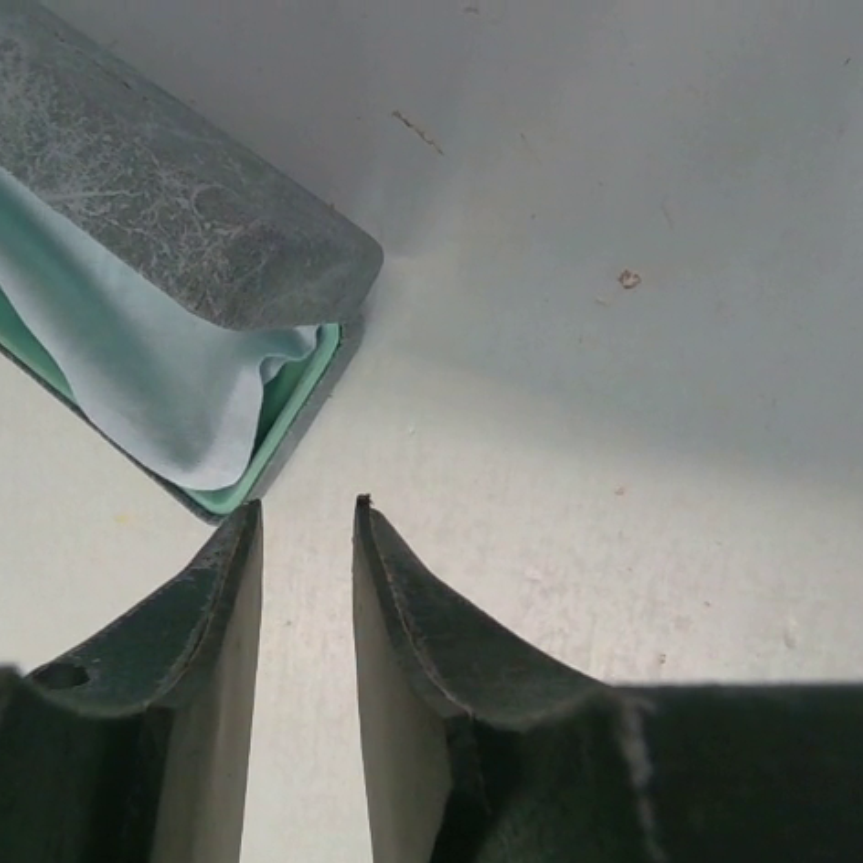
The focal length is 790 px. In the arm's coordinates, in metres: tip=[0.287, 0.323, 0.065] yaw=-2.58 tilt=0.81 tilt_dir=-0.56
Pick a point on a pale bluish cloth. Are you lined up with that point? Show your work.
Pale bluish cloth: at (169, 373)
Going straight down, the gripper lands at: (394, 471)
Gap right in the image ≈ -0.062 m
Gap up in the image ≈ 0.022 m
Image right, in the arm's axes = (cos(yaw), sin(yaw)) = (cos(-2.58), sin(-2.58)) = (-0.846, -0.533)
Image up, in the arm's axes = (-sin(yaw), cos(yaw)) = (0.533, -0.846)
Move = gap right × image right + gap up × image up = -0.062 × (-0.846, -0.533) + 0.022 × (0.533, -0.846) = (0.064, 0.014) m
Target = tip + move = (0.287, 0.323) + (0.064, 0.014) = (0.351, 0.337) m
Length of the move = √(0.064² + 0.014²) = 0.066 m
Lined up (within 0.02 m)? 0.066 ≥ 0.02, so no
